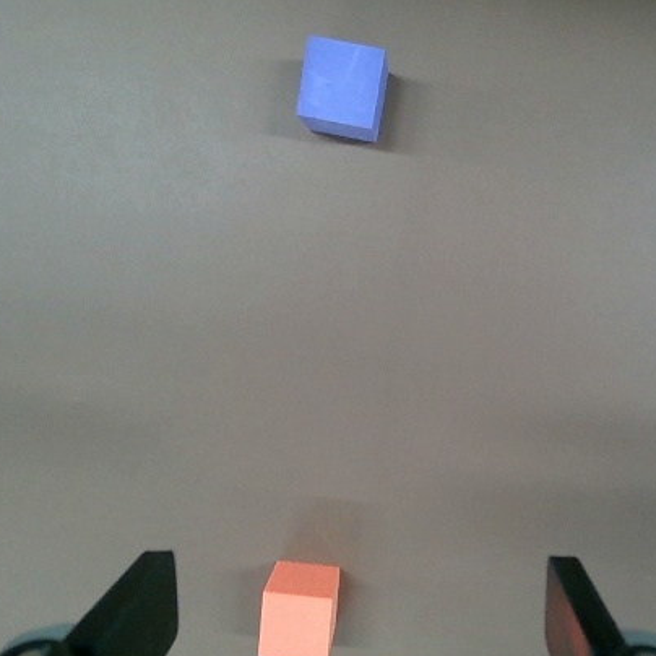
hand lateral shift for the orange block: Left: 3.1 inches.
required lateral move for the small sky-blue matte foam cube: Left.
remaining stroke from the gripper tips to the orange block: 14.0 inches.
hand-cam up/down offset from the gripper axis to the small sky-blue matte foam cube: Up: 8.7 inches.
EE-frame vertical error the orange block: Down: 8.0 inches.
